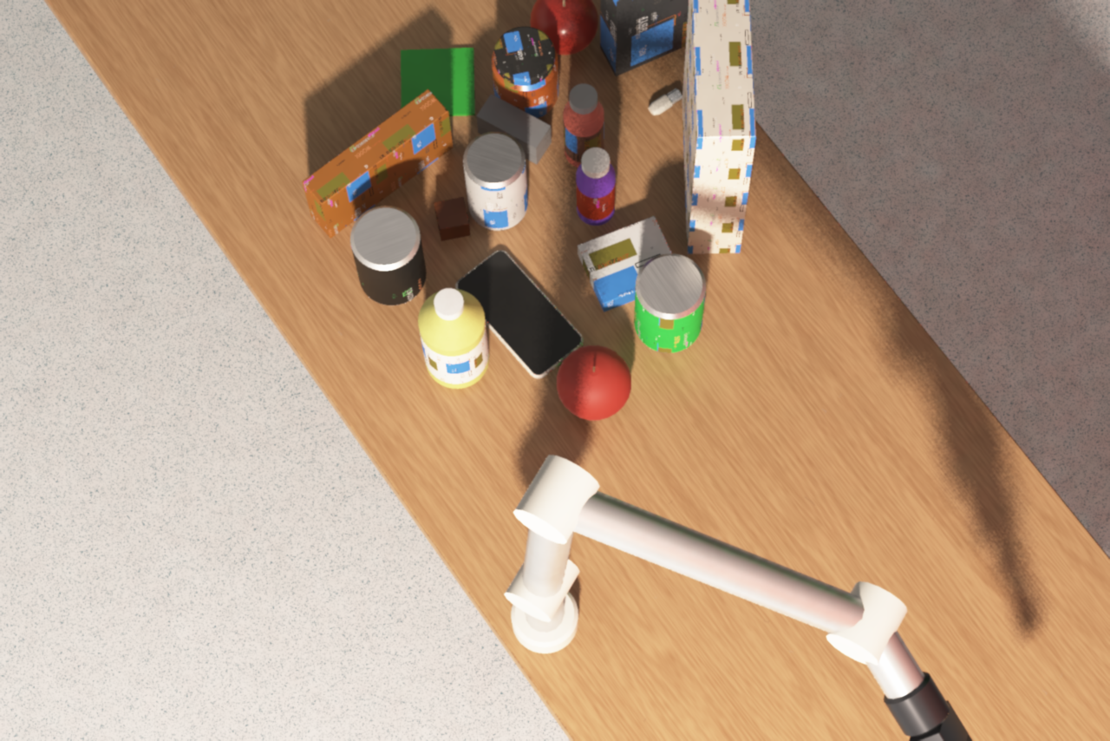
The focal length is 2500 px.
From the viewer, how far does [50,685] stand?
325.9cm

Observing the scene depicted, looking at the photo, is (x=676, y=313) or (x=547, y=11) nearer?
(x=676, y=313)

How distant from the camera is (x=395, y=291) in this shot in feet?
8.819

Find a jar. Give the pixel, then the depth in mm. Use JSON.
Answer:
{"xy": [525, 70], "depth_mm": 2714}

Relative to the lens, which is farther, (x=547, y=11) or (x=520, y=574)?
(x=547, y=11)

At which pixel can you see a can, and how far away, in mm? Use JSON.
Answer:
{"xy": [496, 180], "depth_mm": 2644}

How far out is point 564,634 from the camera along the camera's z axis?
2565mm

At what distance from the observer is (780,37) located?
3563 mm

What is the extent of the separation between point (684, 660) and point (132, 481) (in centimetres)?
104.7

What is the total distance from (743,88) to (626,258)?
0.991 feet

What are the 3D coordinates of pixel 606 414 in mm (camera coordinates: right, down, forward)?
(54, 46, 2638)

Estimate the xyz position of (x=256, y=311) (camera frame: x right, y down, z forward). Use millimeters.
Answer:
(-410, -82, 3433)

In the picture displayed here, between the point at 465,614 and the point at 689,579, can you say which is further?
the point at 465,614

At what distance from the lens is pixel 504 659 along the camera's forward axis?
3.261 m

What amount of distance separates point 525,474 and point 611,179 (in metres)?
0.328

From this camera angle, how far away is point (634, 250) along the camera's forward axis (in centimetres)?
271.8

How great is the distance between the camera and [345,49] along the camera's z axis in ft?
9.306

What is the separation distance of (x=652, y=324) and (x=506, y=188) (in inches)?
8.33

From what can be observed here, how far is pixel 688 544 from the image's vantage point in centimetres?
218.4
